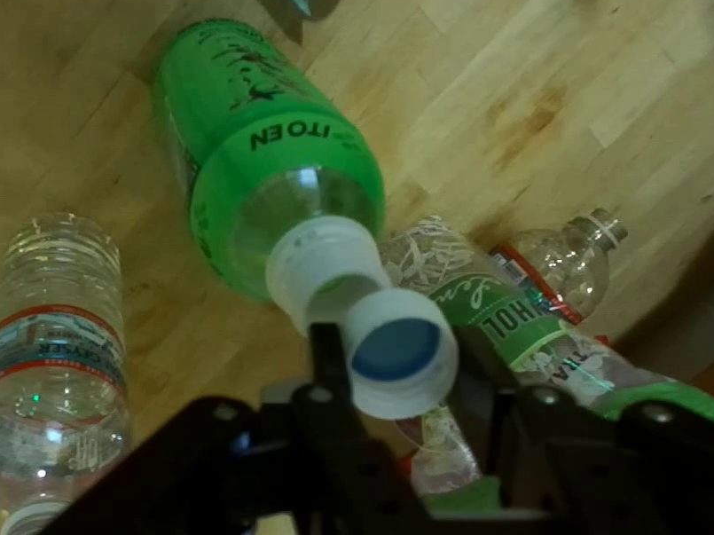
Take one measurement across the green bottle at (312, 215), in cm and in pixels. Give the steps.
True span ≈ 5.8 cm
Edges: (209, 261), (383, 185)
Span in the image = √((383 - 209)² + (261 - 185)²) = 190 px
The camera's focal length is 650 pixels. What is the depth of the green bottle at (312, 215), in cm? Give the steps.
Distance = focal length × true span / span in the image = 650 × 5.8 / 190 = 19.8 cm
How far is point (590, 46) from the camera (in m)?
0.372
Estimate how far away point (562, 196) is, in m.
0.426
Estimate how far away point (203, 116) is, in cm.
22.0
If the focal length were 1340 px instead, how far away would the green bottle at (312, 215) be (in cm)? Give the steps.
Distance = focal length × true span / span in the image = 1340 × 5.8 / 190 = 40.9 cm
